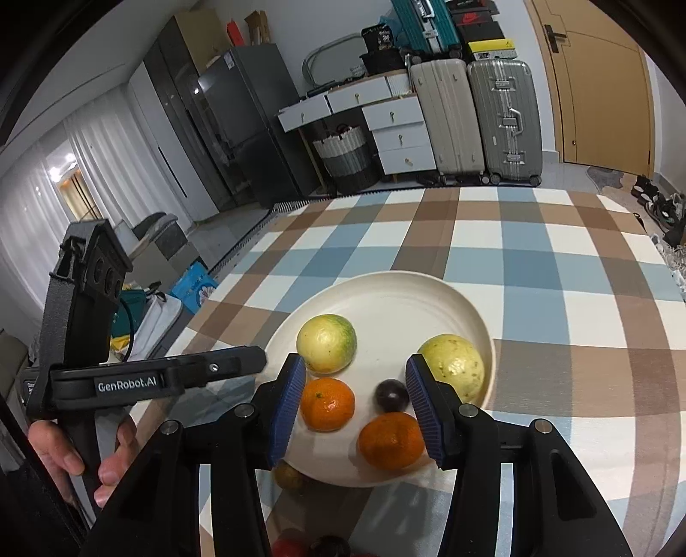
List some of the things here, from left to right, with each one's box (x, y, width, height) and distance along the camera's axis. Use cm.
1. dark gray refrigerator: [198, 44, 121, 163]; 151.0 cm
2. white round plate: [257, 271, 238, 216]; 24.8 cm
3. yellow-green round fruit: [273, 460, 31, 31]; 14.7 cm
4. white desk with drawers: [279, 70, 157, 105]; 136.4 cm
5. yellow-green round fruit: [296, 314, 61, 60]; 19.6 cm
6. dark purple grape: [374, 379, 35, 33]; 17.0 cm
7. silver suitcase: [411, 59, 73, 115]; 109.2 cm
8. yellow-green round fruit: [418, 334, 66, 69]; 14.7 cm
9. silver suitcase: [468, 59, 74, 127]; 98.7 cm

